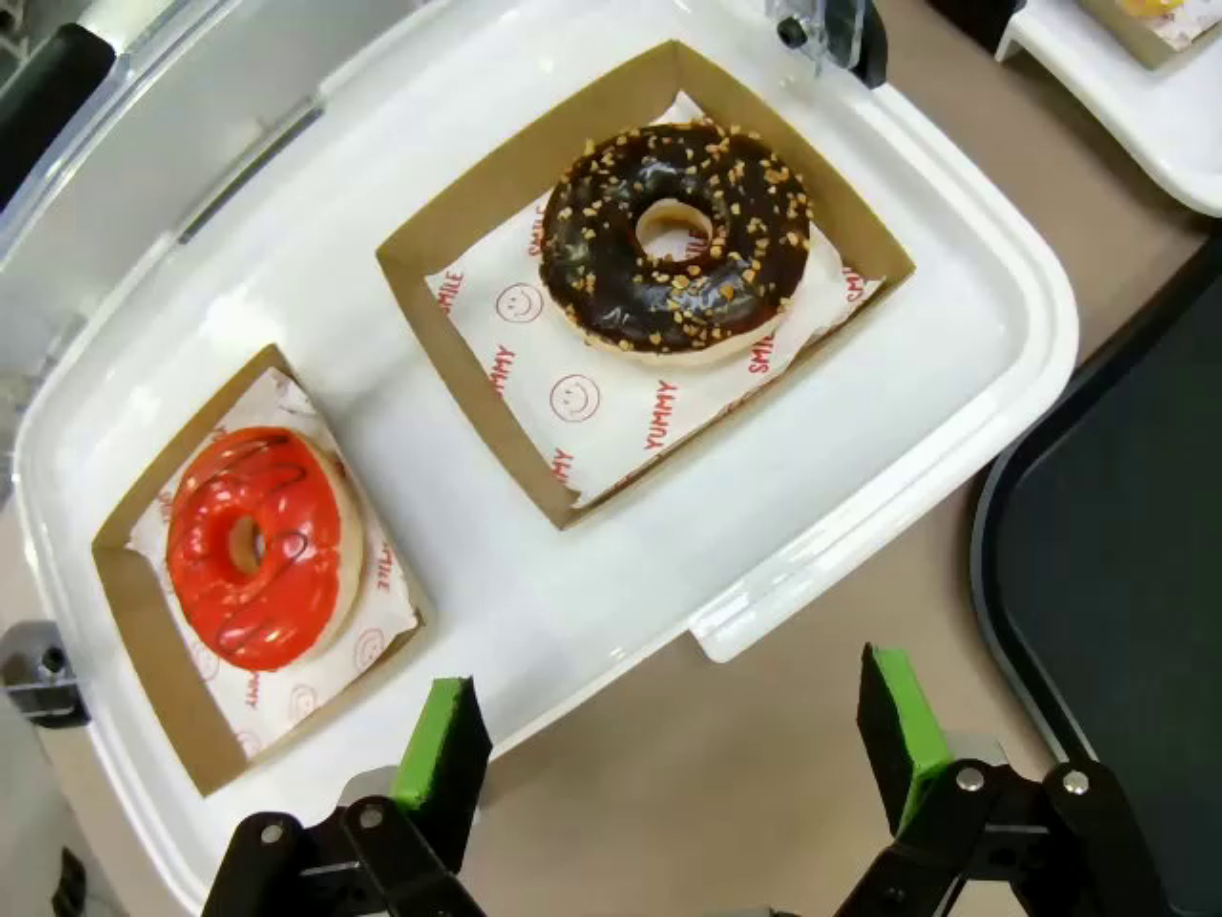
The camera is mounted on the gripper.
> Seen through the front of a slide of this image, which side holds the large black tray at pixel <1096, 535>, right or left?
Right.
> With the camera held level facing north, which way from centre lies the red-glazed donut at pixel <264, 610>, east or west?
West.
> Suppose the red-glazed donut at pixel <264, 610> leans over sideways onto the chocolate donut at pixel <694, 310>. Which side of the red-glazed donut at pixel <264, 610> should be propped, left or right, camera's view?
Right.
